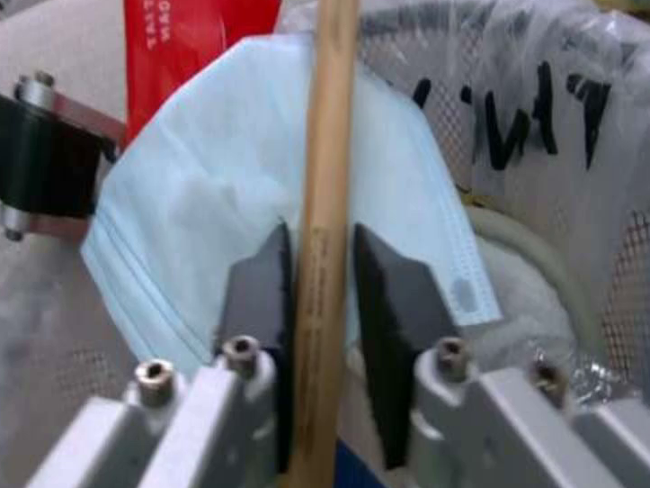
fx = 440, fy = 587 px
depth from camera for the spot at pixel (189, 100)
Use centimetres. 12.6
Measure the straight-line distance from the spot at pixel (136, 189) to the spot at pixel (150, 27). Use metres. 0.051
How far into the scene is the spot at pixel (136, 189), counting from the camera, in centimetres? 12.3
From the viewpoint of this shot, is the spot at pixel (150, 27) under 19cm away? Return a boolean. true
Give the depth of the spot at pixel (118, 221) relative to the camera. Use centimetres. 12.3
